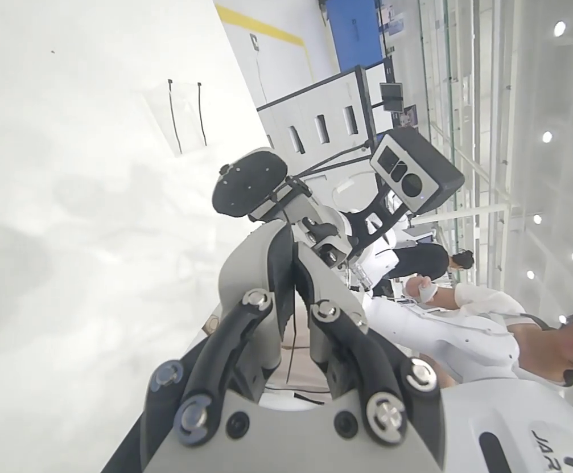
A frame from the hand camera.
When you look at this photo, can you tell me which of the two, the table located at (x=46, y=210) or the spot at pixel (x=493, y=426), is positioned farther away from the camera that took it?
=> The spot at pixel (x=493, y=426)
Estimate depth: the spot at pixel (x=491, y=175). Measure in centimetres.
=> Approx. 418.3 centimetres
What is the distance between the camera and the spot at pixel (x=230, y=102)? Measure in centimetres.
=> Approx. 56.6 centimetres
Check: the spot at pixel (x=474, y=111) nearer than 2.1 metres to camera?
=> No
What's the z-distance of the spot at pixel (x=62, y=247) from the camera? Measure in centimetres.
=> Approx. 25.1 centimetres
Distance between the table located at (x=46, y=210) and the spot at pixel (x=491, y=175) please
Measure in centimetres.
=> Approx. 545.4 centimetres
